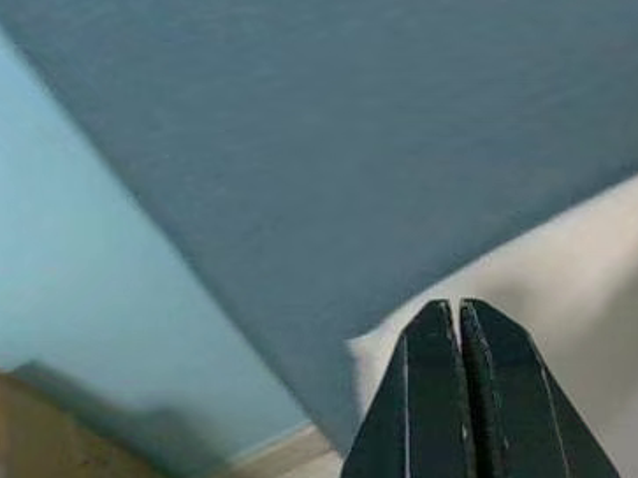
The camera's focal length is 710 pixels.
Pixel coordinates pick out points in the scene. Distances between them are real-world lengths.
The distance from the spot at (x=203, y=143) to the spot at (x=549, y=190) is 24.2 cm.
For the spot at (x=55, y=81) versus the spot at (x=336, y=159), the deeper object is the spot at (x=336, y=159).
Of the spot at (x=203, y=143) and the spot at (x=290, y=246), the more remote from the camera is the spot at (x=290, y=246).
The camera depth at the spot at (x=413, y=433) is 7.5 cm.
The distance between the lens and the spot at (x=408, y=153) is 41.5 cm.
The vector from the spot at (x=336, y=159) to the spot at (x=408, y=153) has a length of 4.5 cm.
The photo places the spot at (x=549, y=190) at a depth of 47.7 cm.
